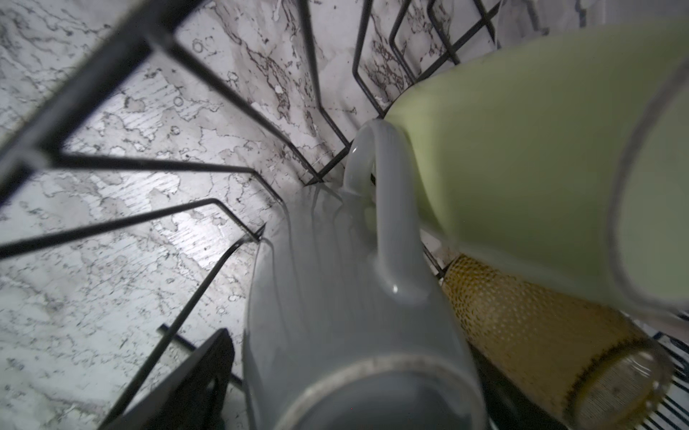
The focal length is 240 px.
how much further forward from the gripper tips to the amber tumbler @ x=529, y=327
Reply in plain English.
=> To be level with the amber tumbler @ x=529, y=327, the gripper must still advance 1.6 centimetres.
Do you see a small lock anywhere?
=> no
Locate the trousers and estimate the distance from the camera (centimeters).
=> I don't see the trousers anywhere in the frame.
